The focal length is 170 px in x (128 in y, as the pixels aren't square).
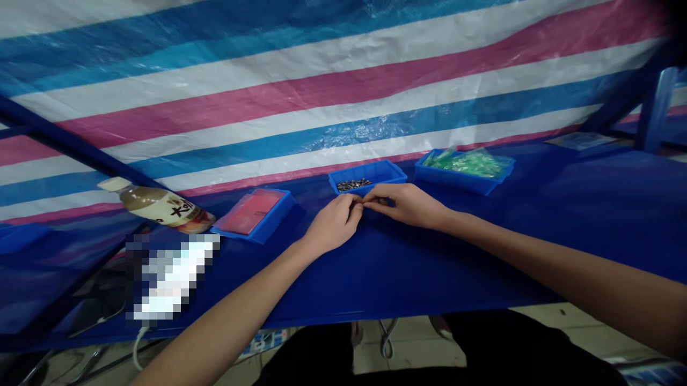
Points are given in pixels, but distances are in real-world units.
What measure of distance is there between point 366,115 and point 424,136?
166 mm

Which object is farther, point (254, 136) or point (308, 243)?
point (254, 136)

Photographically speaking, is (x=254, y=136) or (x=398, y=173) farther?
(x=254, y=136)

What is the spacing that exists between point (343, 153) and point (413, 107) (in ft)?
0.717

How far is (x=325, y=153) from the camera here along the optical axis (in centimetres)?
46.2

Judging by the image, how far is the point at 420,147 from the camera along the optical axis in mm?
455

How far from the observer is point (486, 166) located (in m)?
0.307

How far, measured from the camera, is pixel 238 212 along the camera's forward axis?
1.087ft

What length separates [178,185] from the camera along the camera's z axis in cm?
50.0

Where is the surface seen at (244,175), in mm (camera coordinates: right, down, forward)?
(-296, -75, 508)

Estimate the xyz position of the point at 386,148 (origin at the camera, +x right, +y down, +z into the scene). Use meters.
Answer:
(0.117, -0.161, 0.453)

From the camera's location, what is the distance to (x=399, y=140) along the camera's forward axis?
0.449 metres

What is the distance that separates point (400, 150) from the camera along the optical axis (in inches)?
18.01

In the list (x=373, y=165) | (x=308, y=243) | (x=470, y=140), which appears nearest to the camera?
(x=308, y=243)

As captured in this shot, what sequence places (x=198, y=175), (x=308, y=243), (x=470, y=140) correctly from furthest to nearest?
1. (x=198, y=175)
2. (x=470, y=140)
3. (x=308, y=243)

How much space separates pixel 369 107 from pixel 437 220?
0.373 meters

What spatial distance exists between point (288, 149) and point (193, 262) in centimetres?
39.1

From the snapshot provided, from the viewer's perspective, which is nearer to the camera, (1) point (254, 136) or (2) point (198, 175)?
(1) point (254, 136)

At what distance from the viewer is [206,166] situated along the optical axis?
1.533 ft

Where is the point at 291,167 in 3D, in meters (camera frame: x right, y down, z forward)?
(-0.148, -0.101, 0.484)

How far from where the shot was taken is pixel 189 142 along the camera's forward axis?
1.333 feet

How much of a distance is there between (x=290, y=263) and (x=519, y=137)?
0.651 meters

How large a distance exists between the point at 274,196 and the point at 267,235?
10.6 cm
